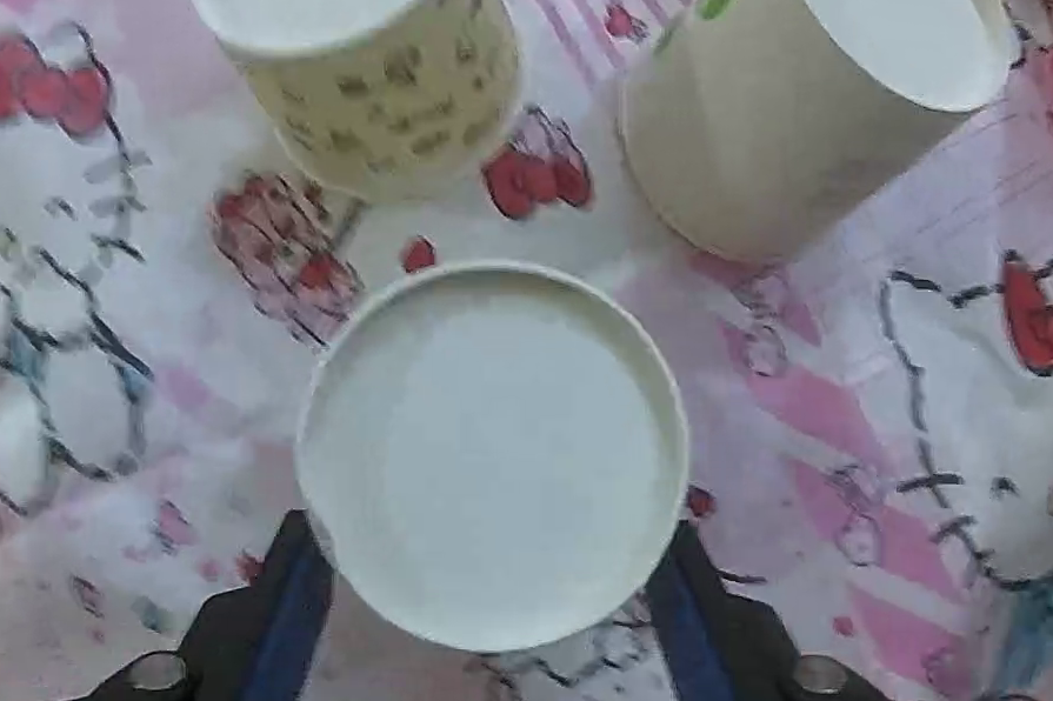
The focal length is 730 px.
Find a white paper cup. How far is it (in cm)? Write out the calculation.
Location: (491, 426)
Edge pixels: (297, 456), (687, 456)
Span in the image = 687 - 297 = 390 px
True span ~ 5.0 cm
Distance from the camera = focal length * true span / span in the image = 730 * 5.0 / 390 = 9.4 cm
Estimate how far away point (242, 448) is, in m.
0.16
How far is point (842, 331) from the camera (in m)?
0.17
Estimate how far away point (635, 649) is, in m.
0.16
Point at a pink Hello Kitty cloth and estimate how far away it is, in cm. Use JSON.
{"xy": [1046, 431], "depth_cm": 15.9}
